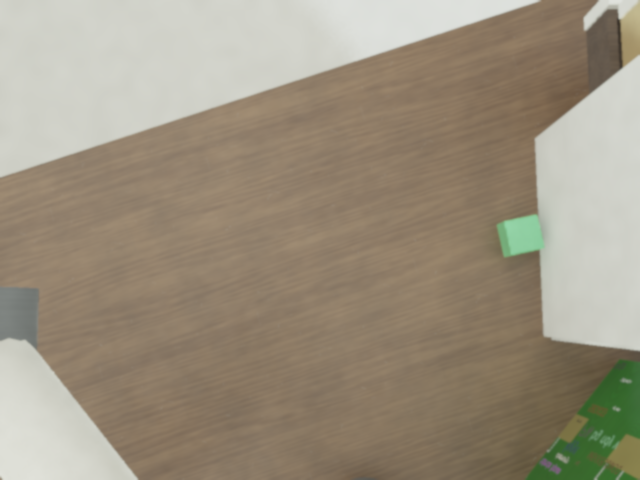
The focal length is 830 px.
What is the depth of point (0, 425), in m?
0.436
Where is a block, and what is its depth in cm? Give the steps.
Location: (520, 235)
Endpoints: (500, 240), (540, 231)
Apparent size = √((540 - 500)² + (240 - 231)²) = 41 px
True size ≈ 4.0 cm
Distance = focal length · true size / apparent size = 830 · 4.0 / 41 = 81.0 cm
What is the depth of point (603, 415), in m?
0.773
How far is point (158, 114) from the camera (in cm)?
182.7
